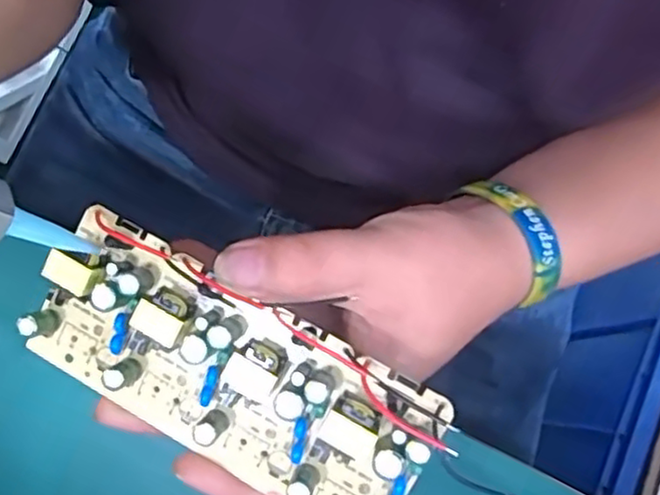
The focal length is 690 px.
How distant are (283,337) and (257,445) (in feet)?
0.13

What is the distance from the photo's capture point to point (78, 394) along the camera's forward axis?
0.30 meters

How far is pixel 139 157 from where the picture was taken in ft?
1.53

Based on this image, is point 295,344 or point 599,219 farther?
point 599,219

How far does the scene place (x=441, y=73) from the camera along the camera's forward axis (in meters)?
0.31

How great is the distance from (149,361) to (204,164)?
24.3 centimetres

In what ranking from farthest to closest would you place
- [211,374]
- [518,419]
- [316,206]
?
[518,419]
[316,206]
[211,374]

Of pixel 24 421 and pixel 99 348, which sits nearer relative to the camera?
pixel 99 348

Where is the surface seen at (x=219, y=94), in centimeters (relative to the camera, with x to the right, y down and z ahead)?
(-5.9, -8.0, 35.9)

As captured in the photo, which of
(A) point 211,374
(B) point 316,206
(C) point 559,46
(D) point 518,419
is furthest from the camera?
(D) point 518,419

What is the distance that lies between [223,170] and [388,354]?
9.54 inches

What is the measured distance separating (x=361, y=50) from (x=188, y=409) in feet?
0.58

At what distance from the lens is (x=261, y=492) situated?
227mm

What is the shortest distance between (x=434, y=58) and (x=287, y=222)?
0.19m

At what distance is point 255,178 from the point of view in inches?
16.77

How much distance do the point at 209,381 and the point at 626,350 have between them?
2.333 ft

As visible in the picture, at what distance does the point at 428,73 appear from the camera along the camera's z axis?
0.31 meters

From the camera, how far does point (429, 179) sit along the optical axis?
1.142 ft

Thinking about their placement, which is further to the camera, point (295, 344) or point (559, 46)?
point (559, 46)

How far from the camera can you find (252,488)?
22.7cm

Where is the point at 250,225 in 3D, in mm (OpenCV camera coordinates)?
(-55, -15, 460)

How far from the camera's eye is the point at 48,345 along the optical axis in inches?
9.21

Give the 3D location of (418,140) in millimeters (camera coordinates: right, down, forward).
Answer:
(41, -51, 337)
